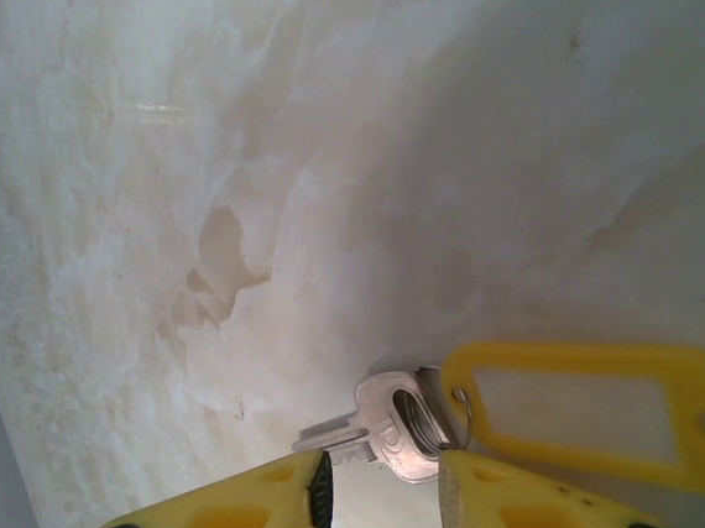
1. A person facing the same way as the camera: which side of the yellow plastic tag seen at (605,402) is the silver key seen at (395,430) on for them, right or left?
left
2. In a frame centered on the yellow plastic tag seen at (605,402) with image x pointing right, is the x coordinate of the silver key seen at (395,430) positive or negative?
negative
